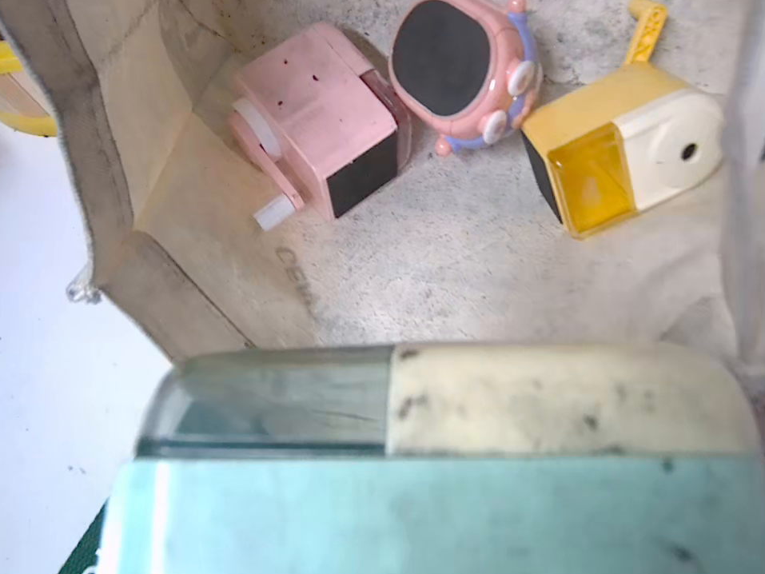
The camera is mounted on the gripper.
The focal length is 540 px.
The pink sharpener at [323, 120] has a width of 3 inches.
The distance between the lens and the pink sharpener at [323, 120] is 11 inches.
